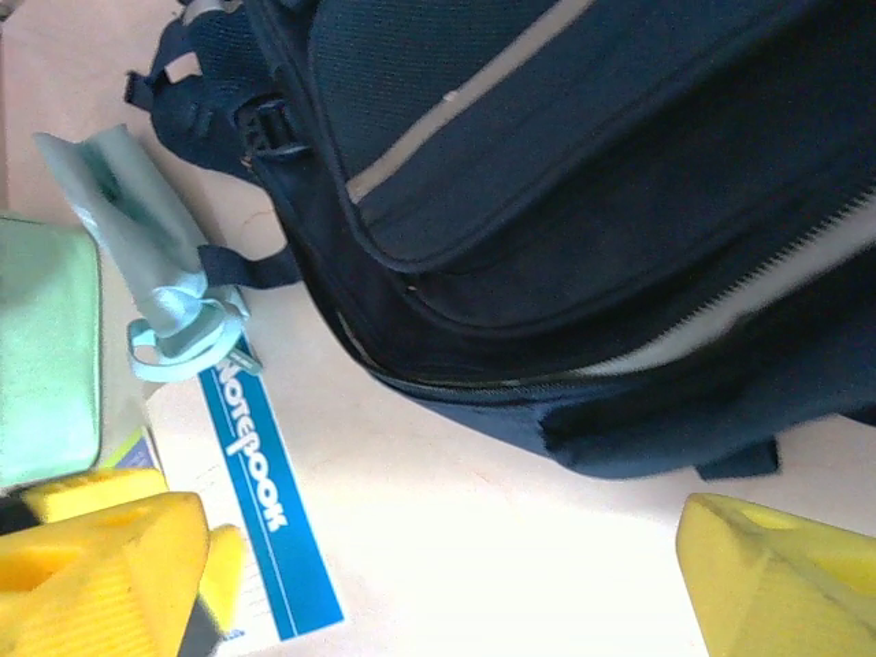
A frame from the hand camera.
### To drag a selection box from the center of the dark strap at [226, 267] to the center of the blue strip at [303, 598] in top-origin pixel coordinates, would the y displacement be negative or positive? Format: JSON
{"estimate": "positive"}

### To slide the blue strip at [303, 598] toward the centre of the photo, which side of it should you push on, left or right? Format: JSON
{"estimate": "left"}

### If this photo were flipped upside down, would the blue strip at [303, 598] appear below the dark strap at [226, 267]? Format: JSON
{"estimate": "no"}

